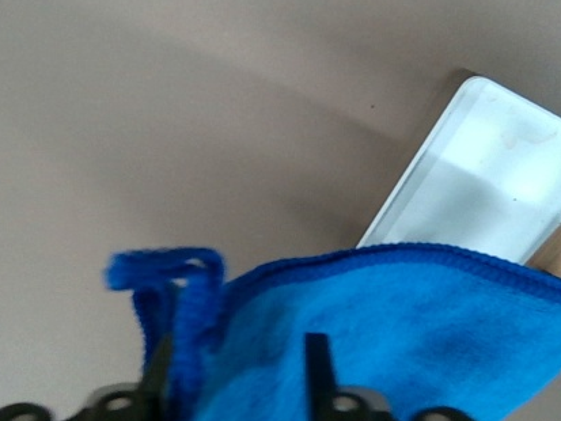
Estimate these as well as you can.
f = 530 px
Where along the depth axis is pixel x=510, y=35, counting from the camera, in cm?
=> Maybe 29.9cm.
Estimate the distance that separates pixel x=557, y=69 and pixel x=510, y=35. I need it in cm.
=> It's about 3.5cm.
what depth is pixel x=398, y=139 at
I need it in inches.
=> Around 13.1in.
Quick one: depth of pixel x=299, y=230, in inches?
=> Approximately 14.4in.
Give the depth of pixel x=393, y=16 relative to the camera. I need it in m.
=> I'd estimate 0.303m.
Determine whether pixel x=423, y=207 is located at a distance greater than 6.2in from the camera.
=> Yes
